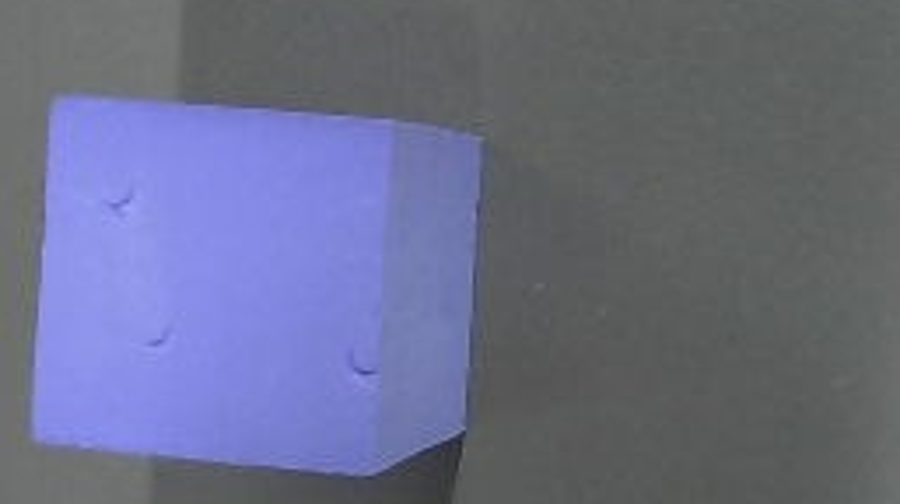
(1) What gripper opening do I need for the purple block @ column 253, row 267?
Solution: 7.9 cm
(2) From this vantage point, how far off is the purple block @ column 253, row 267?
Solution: 27.2 cm
